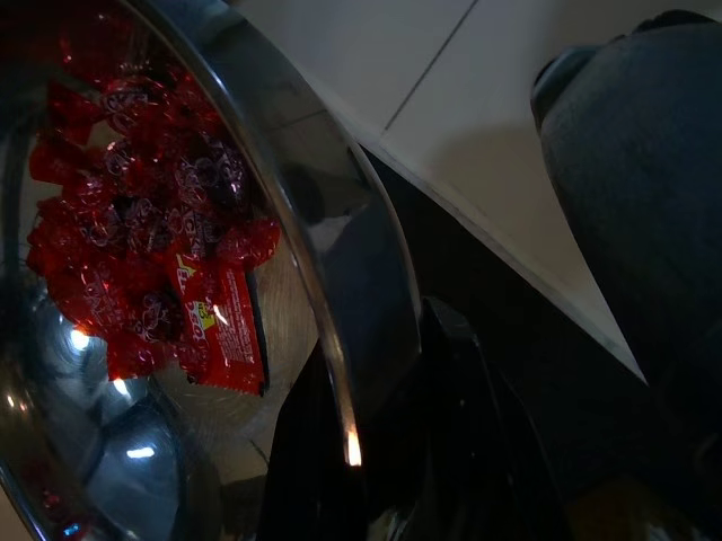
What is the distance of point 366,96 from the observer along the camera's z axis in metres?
0.640

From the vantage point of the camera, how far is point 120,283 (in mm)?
160

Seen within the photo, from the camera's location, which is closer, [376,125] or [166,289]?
[166,289]

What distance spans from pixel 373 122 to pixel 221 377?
0.558 meters

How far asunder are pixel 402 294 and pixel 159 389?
0.147 meters

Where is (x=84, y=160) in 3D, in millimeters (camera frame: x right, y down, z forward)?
(-96, -37, 157)

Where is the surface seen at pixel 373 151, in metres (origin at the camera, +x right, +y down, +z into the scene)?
(0.013, -0.173, 0.674)

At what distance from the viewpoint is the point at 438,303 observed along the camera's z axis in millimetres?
83

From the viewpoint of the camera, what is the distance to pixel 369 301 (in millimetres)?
68

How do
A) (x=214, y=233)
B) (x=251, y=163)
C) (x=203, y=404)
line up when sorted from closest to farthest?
(x=251, y=163) < (x=214, y=233) < (x=203, y=404)

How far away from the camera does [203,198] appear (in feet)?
0.434

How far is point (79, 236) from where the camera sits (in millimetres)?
163

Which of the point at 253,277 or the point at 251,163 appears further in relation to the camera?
the point at 253,277

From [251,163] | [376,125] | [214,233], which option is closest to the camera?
[251,163]

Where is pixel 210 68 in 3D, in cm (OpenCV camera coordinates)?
(-2.1, -2.8, 6.3)

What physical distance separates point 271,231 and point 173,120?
43 mm

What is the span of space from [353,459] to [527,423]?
2.6 centimetres

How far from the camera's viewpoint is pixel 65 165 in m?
0.156

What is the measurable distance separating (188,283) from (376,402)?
9.8cm

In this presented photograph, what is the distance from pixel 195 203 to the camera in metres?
0.134

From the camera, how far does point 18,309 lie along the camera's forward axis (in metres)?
0.191

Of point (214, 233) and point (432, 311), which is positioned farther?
point (214, 233)
